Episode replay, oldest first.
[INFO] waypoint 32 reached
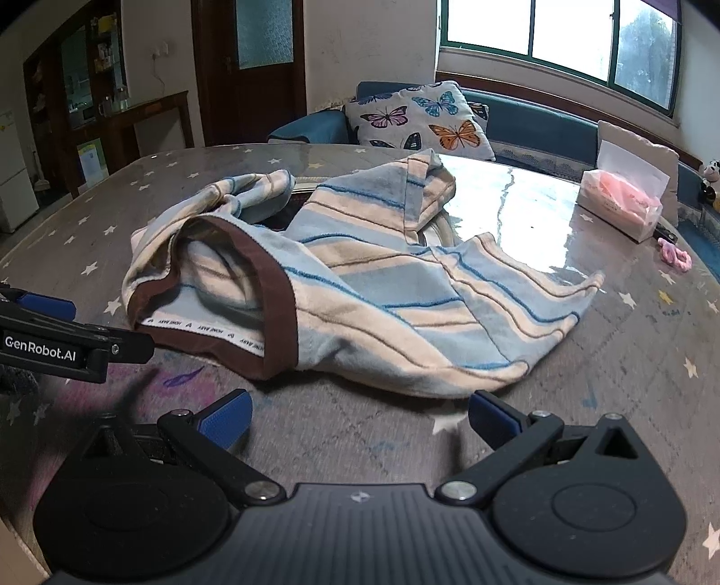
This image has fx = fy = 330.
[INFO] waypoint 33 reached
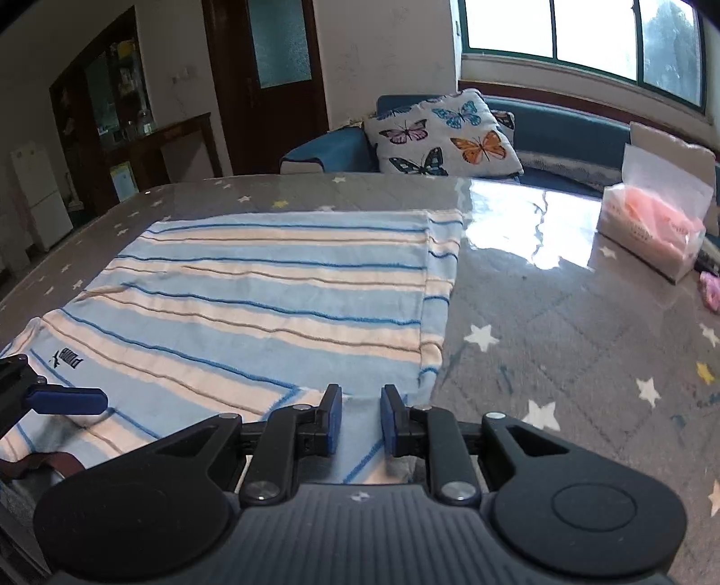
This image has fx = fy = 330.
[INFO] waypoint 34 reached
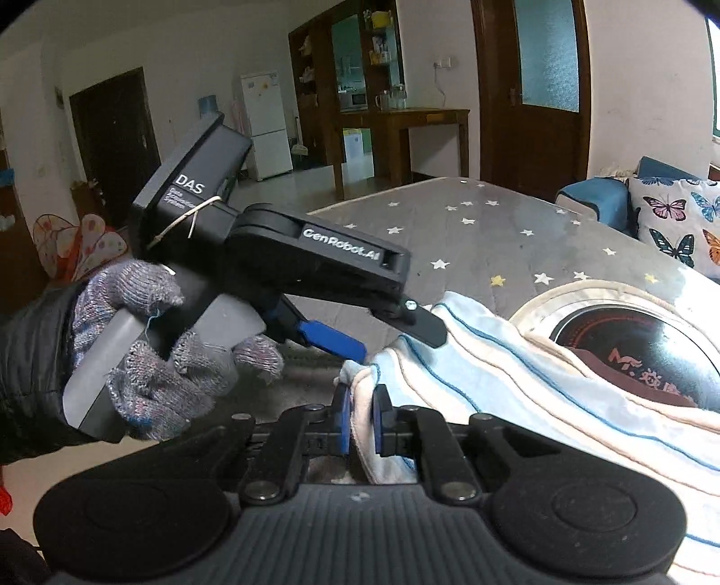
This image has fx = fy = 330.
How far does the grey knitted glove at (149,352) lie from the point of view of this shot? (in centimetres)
roughly 14.1 centimeters

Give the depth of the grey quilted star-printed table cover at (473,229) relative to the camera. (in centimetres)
roughly 47.4 centimeters

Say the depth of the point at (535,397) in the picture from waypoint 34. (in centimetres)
roughly 21.0 centimeters

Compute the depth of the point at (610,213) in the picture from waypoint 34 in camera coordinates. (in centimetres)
roughly 98.2 centimeters

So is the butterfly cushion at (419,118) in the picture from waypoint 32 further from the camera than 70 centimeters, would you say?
yes

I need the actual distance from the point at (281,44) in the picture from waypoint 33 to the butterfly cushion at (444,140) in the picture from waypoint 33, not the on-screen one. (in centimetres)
roughly 162.7 centimeters

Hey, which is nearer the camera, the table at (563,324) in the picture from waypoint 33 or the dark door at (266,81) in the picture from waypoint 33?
the table

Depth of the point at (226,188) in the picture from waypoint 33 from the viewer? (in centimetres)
roughly 53.8 centimeters

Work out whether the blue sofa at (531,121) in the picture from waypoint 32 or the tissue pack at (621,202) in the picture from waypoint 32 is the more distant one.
the blue sofa

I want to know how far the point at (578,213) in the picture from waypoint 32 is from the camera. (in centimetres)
roughly 38.1 centimeters

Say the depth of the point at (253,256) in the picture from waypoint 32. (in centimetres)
roughly 19.9 centimeters

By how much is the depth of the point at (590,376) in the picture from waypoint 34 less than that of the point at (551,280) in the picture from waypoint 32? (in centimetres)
4.3 centimeters

